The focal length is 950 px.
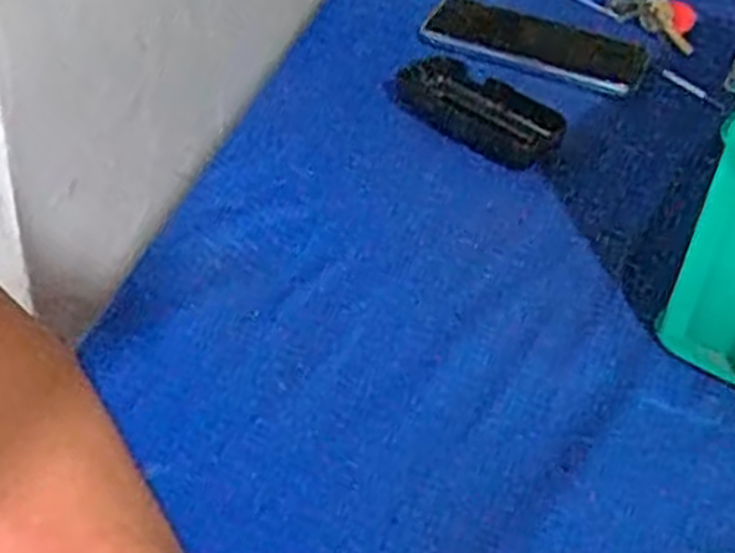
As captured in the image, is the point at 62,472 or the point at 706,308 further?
the point at 706,308

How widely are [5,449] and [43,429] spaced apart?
13 millimetres

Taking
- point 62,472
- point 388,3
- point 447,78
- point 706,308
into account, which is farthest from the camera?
point 388,3

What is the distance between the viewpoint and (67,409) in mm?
329

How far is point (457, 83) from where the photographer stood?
0.614 m

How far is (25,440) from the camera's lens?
0.315 m

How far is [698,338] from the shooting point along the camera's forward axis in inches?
18.23

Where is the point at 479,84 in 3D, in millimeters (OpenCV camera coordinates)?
(73, -125, 609)

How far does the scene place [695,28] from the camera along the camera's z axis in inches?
28.02

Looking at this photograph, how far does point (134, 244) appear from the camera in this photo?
1.047m

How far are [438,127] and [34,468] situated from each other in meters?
0.380

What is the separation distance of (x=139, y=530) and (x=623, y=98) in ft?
1.547

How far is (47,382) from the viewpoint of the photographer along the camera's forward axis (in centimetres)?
33.3

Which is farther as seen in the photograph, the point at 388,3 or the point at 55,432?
the point at 388,3

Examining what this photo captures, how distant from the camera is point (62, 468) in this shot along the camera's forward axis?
31.1 cm

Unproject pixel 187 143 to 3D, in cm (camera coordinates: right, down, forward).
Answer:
(-21.0, -15.6, 111.2)

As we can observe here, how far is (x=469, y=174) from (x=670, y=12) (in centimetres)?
25.1

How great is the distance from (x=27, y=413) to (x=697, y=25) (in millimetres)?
581

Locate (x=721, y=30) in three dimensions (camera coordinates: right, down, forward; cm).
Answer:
(27.8, -19.4, 73.0)

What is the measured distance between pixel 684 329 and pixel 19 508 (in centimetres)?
31.6

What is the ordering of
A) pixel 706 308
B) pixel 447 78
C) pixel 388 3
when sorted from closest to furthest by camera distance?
pixel 706 308
pixel 447 78
pixel 388 3

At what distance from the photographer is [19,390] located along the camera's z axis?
328 millimetres

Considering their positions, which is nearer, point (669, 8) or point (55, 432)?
point (55, 432)
